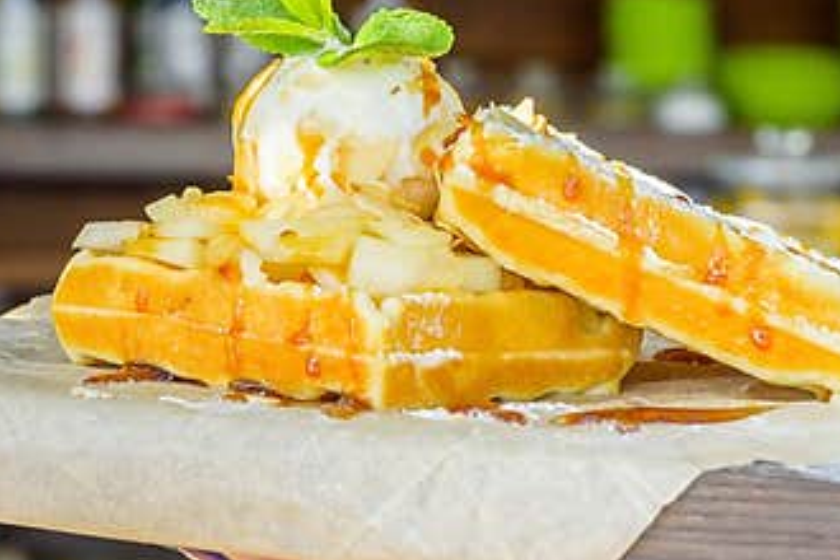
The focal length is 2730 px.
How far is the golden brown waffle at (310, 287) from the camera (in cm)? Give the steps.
Endpoints: (56, 279), (641, 342)
Physical size ≈ 20.4 cm
Size in the image = √((641 − 56)² + (342 − 279)²) = 588 px
Distance from the camera = focal length × physical size / size in the image = 2730 × 20.4 / 588 = 94.7 cm
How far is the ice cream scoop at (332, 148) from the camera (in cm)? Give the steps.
Endpoints: (231, 120), (462, 120)
Physical size ≈ 8.6 cm
Size in the image = 462 − 231 = 231 px
Distance from the camera = focal length × physical size / size in the image = 2730 × 8.6 / 231 = 101.6 cm
